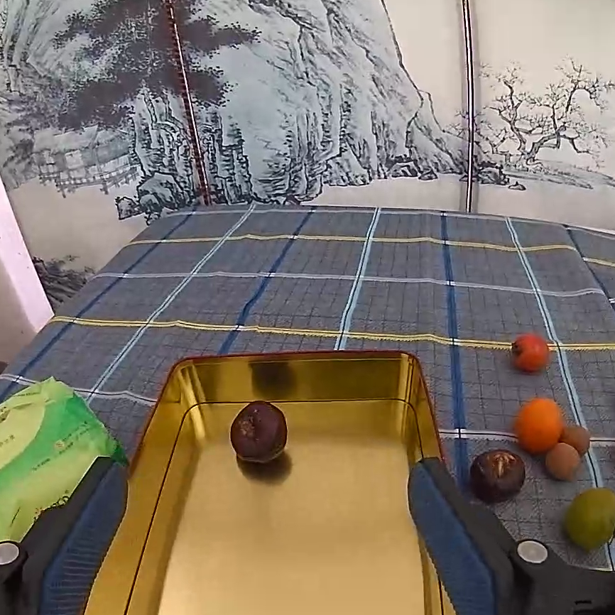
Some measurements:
The width across the dark brown fruit at pixel x=260, y=423 works out to 3.9 cm.
